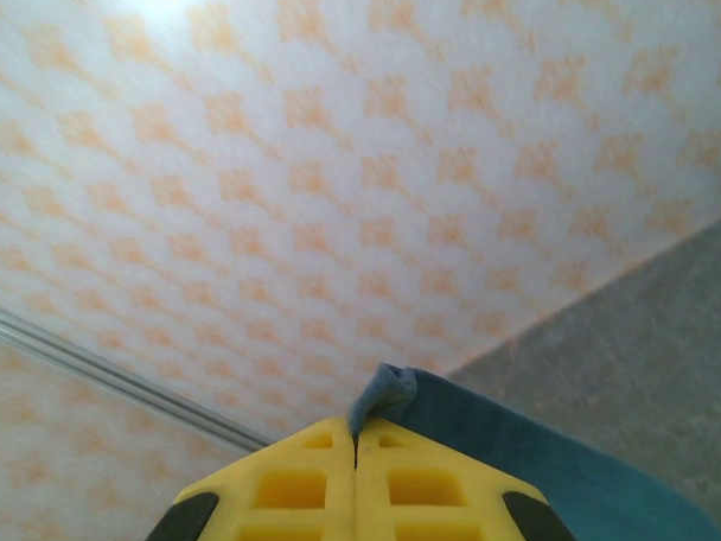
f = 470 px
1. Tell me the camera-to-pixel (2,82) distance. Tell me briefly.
Roughly 526 mm.
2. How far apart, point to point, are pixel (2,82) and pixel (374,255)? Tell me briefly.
I get 494 mm.
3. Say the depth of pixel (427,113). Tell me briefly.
Estimated at 527 mm.
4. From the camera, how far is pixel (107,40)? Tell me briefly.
Around 492 mm.
